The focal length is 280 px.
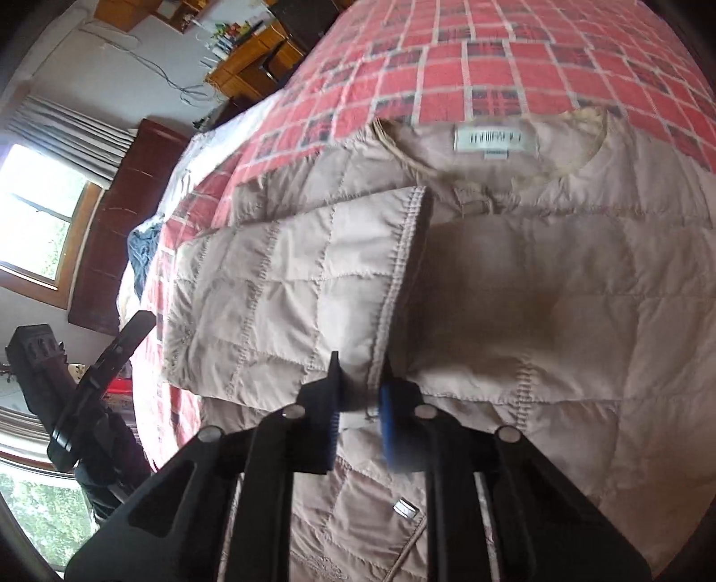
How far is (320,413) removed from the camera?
0.257 feet

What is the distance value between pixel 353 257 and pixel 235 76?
2.92 m

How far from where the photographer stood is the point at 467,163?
0.510ft

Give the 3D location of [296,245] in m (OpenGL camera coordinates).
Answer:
(-0.041, 0.030, -0.170)

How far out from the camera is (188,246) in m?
0.25

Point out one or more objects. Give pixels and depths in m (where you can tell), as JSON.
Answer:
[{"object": "metal snap", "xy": [404, 507], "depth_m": 0.121}, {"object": "window", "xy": [30, 215]}]

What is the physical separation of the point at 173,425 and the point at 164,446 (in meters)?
0.09

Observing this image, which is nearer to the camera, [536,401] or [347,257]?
[536,401]

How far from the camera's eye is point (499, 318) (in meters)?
0.11

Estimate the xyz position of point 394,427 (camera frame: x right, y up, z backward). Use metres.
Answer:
(0.010, -0.039, -0.073)

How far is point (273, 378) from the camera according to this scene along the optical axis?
0.492 feet

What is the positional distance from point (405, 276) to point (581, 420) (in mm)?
107

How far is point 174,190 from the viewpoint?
5.234ft

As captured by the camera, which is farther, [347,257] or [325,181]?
[325,181]

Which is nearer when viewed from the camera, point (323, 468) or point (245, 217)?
point (323, 468)

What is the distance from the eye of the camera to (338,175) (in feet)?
0.66

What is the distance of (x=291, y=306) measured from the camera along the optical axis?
15.8 centimetres

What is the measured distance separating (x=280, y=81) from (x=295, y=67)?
0.14 meters
